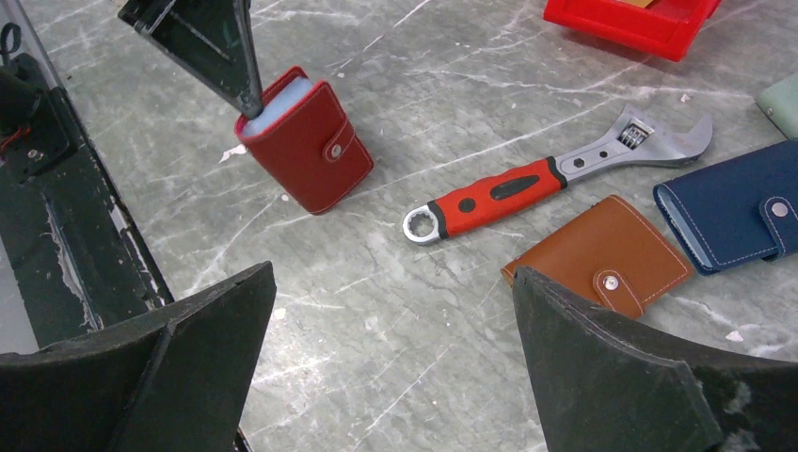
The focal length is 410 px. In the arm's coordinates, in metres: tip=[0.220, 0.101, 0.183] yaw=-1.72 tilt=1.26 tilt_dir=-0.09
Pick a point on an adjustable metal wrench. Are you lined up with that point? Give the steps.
Adjustable metal wrench: pixel (641, 141)
Going straight down, the gripper lands at: (443, 333)
Offset right in the picture ≈ 0.163 m
Offset up in the picture ≈ 0.143 m
Picture right, in the arm's axes = (cos(yaw), sin(yaw)) = (cos(-1.72), sin(-1.72)) = (-0.149, -0.989)
Picture up, in the arm's axes = (-sin(yaw), cos(yaw)) = (0.989, -0.149)
Move = offset right × picture right + offset up × picture up = 0.163 × (-0.149, -0.989) + 0.143 × (0.989, -0.149) = (0.117, -0.183) m
Target = tip + move = (0.220, 0.101) + (0.117, -0.183) = (0.337, -0.082) m
Length of the move = √(0.117² + (-0.183)²) = 0.217 m
Lined up (within 0.02 m)? 0.217 ≥ 0.02, so no
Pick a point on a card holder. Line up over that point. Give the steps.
Card holder: pixel (309, 151)
Going straight down, the gripper lands at: (443, 333)
Offset right in the picture ≈ -0.092 m
Offset up in the picture ≈ 0.129 m
Picture right, in the arm's axes = (cos(yaw), sin(yaw)) = (cos(-1.72), sin(-1.72)) = (-0.149, -0.989)
Picture up, in the arm's axes = (-sin(yaw), cos(yaw)) = (0.989, -0.149)
Move = offset right × picture right + offset up × picture up = -0.092 × (-0.149, -0.989) + 0.129 × (0.989, -0.149) = (0.141, 0.072) m
Target = tip + move = (0.220, 0.101) + (0.141, 0.072) = (0.361, 0.173) m
Length of the move = √(0.141² + 0.072²) = 0.158 m
Lined up already (within 0.02 m)? 0.158 ≥ 0.02, so no
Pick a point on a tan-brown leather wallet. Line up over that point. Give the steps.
Tan-brown leather wallet: pixel (608, 256)
Going straight down, the gripper lands at: (443, 333)
Offset right in the picture ≈ 0.120 m
Offset up in the picture ≈ 0.048 m
Picture right, in the arm's axes = (cos(yaw), sin(yaw)) = (cos(-1.72), sin(-1.72)) = (-0.149, -0.989)
Picture up, in the arm's axes = (-sin(yaw), cos(yaw)) = (0.989, -0.149)
Move = offset right × picture right + offset up × picture up = 0.120 × (-0.149, -0.989) + 0.048 × (0.989, -0.149) = (0.030, -0.126) m
Target = tip + move = (0.220, 0.101) + (0.030, -0.126) = (0.250, -0.025) m
Length of the move = √(0.030² + (-0.126)²) = 0.130 m
Lined up already (within 0.02 m)? 0.130 ≥ 0.02, so no
